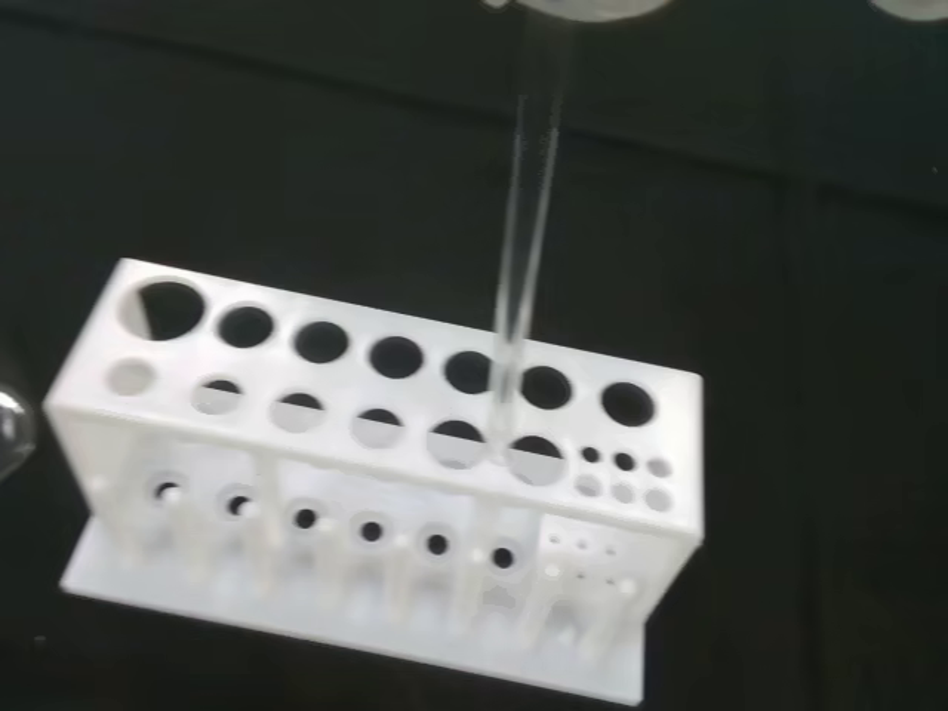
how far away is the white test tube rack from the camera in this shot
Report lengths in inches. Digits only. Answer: 12.5
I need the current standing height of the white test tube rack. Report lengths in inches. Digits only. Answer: 3.5
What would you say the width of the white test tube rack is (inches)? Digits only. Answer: 5.2
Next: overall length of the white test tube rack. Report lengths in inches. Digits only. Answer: 8.9
